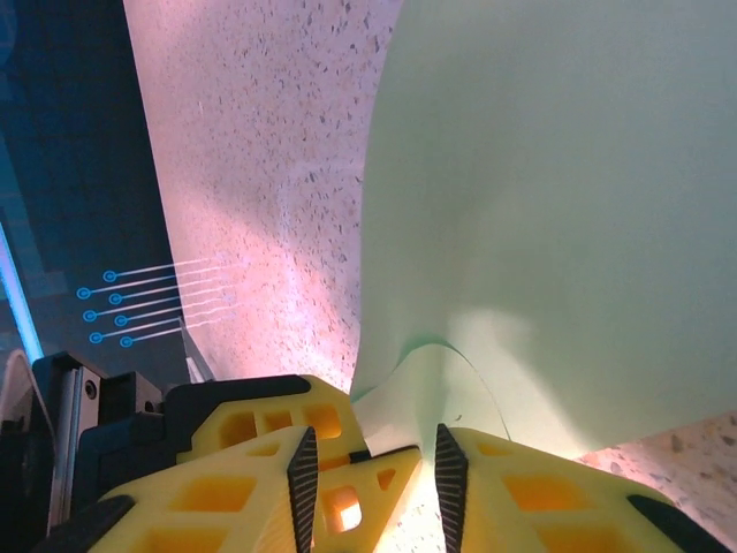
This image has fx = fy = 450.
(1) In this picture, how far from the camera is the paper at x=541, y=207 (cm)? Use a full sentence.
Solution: Measured from the camera, the paper at x=541, y=207 is 9.6 cm away.
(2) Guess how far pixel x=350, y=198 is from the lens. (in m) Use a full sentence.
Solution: The z-distance from the camera to pixel x=350, y=198 is 0.167 m.
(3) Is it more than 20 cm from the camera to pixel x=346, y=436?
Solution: no
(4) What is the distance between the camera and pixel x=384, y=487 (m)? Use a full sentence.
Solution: Looking through the camera, pixel x=384, y=487 is about 0.121 m away.
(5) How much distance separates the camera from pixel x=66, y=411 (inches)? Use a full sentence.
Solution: From the lens, pixel x=66, y=411 is about 4.9 in away.
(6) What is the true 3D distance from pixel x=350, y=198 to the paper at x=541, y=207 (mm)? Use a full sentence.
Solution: The paper at x=541, y=207 lies at a distance from pixel x=350, y=198 of about 85 mm.
